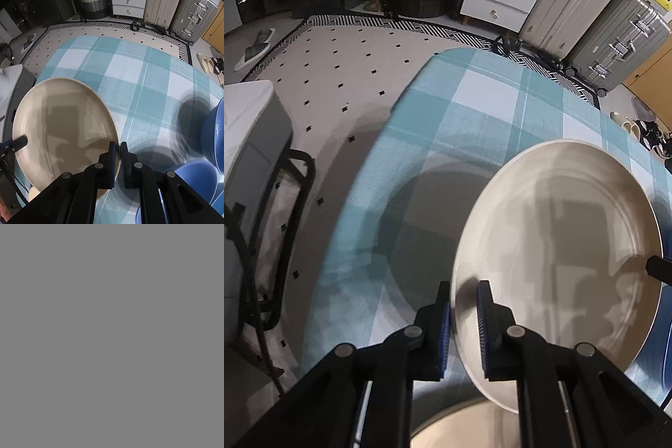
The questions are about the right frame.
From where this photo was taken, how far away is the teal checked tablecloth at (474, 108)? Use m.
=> Approximately 0.239 metres.
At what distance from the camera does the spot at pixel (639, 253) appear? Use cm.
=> Looks like 15.5 centimetres.
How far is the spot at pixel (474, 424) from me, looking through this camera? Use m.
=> I'd say 0.145 metres.
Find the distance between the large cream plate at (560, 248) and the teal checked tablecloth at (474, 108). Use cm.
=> Close to 18.3 centimetres.
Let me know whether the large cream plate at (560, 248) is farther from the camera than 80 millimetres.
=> Yep.
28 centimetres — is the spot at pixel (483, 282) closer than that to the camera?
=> Yep.
